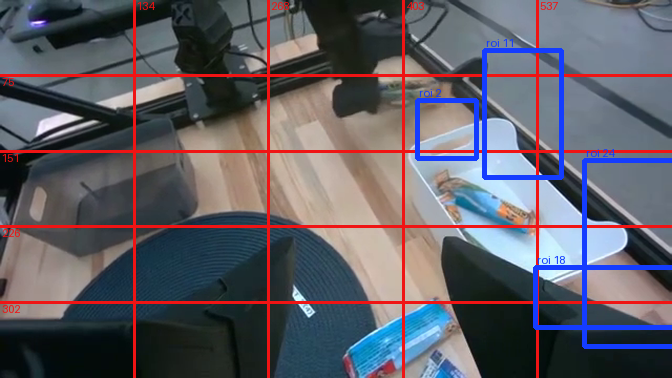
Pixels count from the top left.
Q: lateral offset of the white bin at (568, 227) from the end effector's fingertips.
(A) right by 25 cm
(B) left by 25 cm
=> (A)
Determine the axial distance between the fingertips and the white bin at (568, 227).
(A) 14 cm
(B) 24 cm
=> (B)
